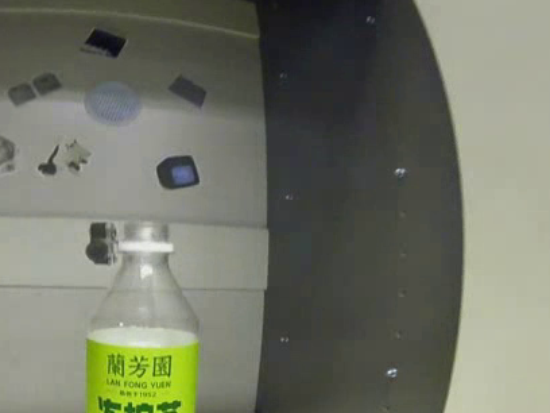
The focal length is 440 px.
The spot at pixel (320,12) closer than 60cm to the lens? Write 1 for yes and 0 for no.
1

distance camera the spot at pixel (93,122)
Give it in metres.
0.428

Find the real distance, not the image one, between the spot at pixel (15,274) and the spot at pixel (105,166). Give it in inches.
6.2

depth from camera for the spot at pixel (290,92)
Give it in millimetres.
471

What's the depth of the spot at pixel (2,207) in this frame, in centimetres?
35.9

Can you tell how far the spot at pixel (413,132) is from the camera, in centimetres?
31.0

